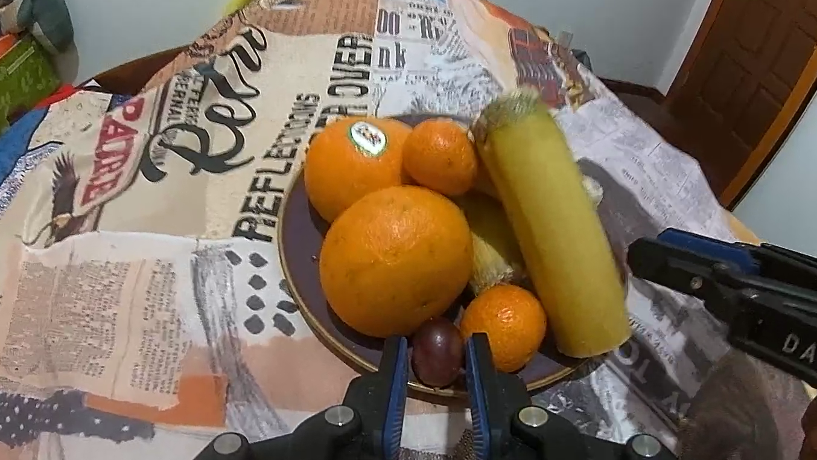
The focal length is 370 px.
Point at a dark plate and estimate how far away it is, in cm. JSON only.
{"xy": [296, 255], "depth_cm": 16.5}
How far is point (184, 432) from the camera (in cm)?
10.9
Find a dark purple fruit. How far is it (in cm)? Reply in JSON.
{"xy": [436, 359], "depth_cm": 13.5}
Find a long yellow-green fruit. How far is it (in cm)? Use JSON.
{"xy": [553, 237], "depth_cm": 13.4}
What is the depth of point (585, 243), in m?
0.135
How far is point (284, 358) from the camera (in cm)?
14.2
